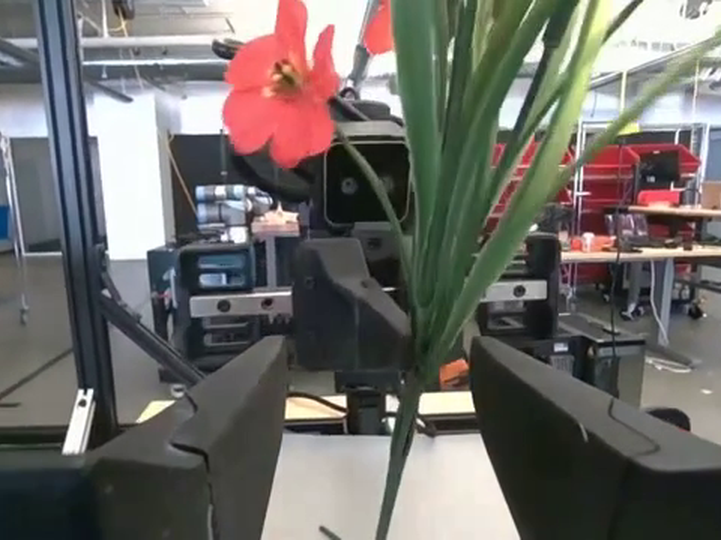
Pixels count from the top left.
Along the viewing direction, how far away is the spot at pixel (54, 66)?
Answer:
I'd estimate 55.1cm.
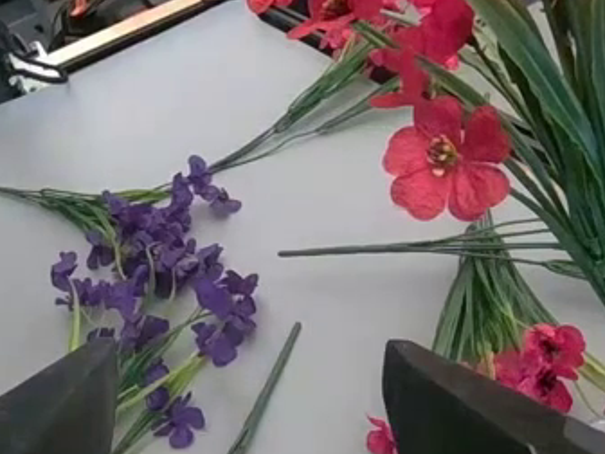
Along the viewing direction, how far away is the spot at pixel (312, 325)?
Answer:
I'd estimate 39.5cm.
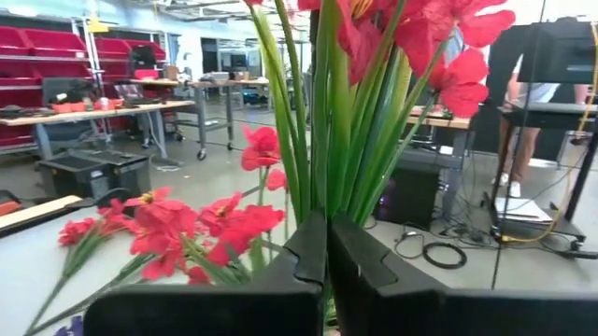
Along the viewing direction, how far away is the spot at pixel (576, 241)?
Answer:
I'd estimate 218.4cm.
